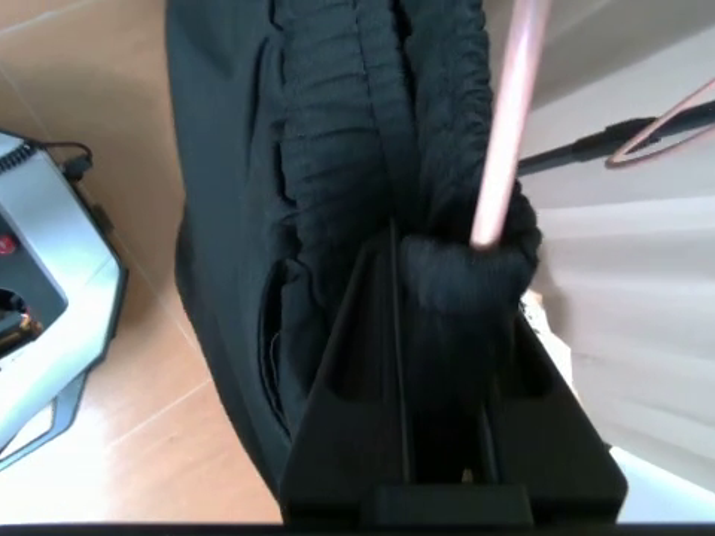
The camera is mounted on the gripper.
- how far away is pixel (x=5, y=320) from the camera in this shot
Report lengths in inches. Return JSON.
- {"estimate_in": 33.0}
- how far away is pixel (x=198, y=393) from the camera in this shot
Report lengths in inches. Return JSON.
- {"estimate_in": 44.0}
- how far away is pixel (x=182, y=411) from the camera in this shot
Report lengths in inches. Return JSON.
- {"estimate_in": 43.6}
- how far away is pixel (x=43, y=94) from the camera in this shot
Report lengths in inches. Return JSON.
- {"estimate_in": 38.3}
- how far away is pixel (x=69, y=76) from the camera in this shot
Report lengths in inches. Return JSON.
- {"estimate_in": 38.8}
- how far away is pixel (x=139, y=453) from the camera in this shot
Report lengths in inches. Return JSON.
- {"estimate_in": 42.7}
